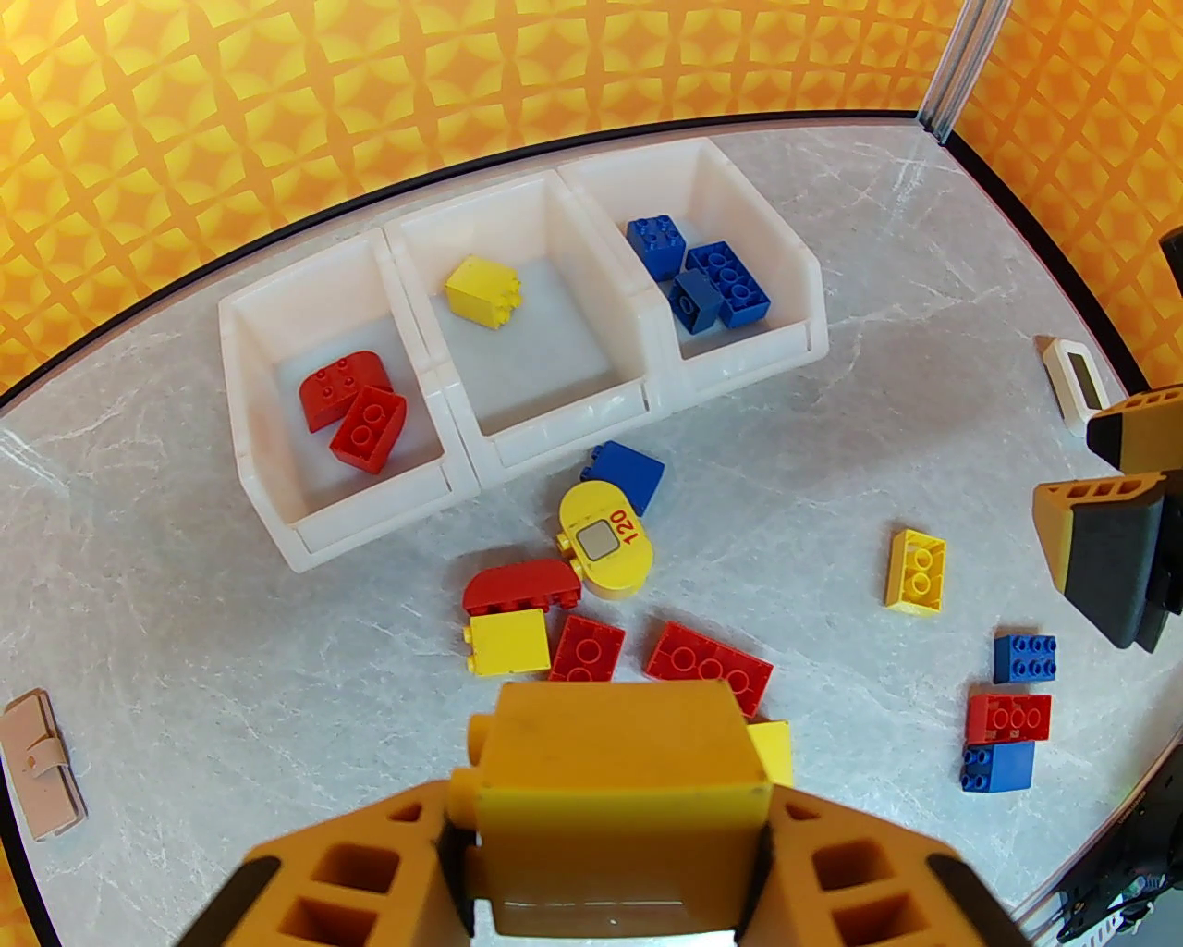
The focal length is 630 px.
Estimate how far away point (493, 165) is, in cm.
50.5
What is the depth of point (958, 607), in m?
0.350
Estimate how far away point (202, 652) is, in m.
0.333
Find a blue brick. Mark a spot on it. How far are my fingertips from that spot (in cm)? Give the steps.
Where the fingertips would meet: pixel (555, 782), depth ≈ 9.2 cm
Blue brick: pixel (634, 472), depth ≈ 36.4 cm
Forward = object depth - fingertip depth = 36.4 - 9.2 = 27.2 cm
Right of the fingertips ≈ 3.2 cm
Down from the fingertips ≈ -6.0 cm
Straight-line distance = √(forward² + right² + down²) = √(27.2² + 3.2² + (-6.0)²) = 28.0 cm
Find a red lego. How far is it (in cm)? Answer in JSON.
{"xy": [684, 656], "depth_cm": 32.4}
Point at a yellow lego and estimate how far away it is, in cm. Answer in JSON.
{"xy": [482, 290], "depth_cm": 38.9}
